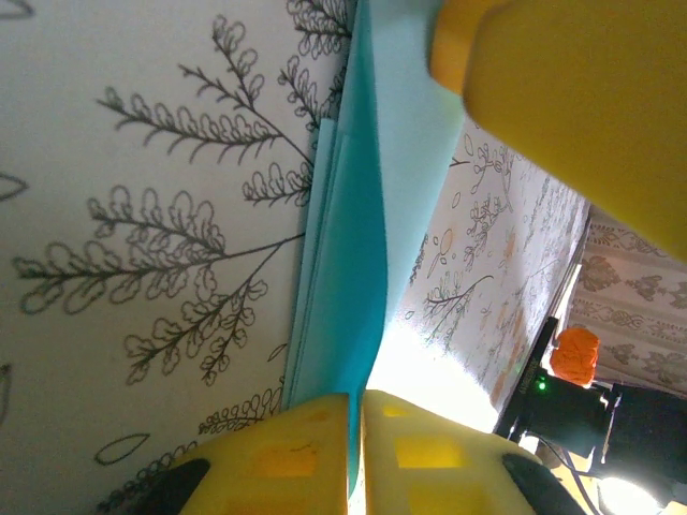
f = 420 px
Q: In this picture, how far from the camera is the spot at [264, 138]?
A: 6.2 cm
Q: How far off is the spot at [320, 261] from the spot at [586, 266]?
A: 67.3 cm
Q: The spot at [586, 266] — depth?
A: 64.0 cm
